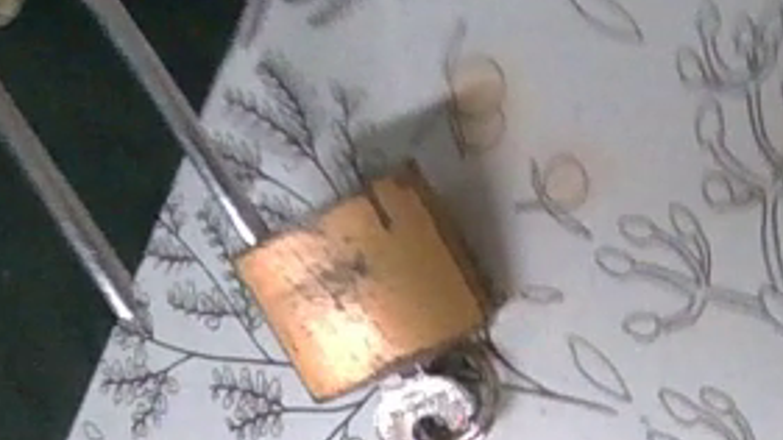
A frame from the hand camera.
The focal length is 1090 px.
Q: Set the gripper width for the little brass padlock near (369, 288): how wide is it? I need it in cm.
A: About 2.9 cm, judging by the image.
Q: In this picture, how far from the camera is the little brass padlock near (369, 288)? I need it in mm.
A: Roughly 151 mm from the viewpoint.
